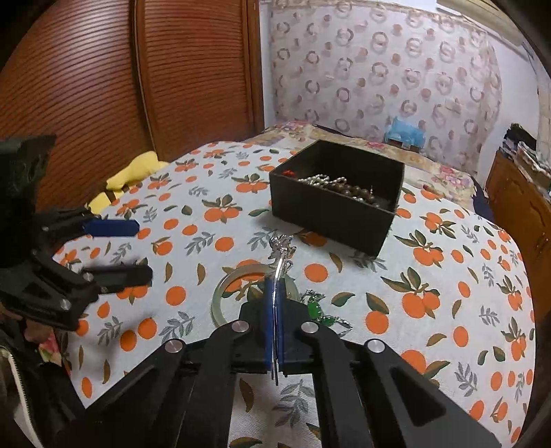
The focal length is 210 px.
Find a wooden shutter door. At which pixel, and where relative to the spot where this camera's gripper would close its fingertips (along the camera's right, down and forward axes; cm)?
(134, 86), offset (-57.9, -64.1, 44.6)

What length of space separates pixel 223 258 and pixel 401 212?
22.8 cm

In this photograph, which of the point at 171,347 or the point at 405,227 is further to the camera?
the point at 405,227

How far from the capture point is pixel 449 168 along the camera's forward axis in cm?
96.8

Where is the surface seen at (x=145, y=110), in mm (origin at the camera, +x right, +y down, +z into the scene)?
(-533, -505, 653)

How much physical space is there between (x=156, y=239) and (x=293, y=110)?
87.29 inches

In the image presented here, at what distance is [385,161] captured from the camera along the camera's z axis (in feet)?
0.794

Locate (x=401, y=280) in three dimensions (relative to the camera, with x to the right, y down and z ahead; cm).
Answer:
(12.2, 4.6, 17.4)

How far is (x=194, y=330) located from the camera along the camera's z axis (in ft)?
0.496

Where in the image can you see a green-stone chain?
[319, 310]

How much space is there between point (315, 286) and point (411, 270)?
0.336 feet

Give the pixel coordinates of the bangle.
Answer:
(224, 293)

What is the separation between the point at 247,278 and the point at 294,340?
116 mm

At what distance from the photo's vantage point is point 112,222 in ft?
0.538

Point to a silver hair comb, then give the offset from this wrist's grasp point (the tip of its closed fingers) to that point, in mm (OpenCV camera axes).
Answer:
(281, 253), offset (4, -23, 6)

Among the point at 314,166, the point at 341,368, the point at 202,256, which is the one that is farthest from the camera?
the point at 314,166

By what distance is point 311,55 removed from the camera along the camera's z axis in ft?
4.894

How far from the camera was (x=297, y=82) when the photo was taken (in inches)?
69.15

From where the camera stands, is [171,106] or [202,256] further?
[171,106]

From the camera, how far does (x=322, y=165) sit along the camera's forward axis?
29.8 cm

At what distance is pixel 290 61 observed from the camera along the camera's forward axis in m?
1.626
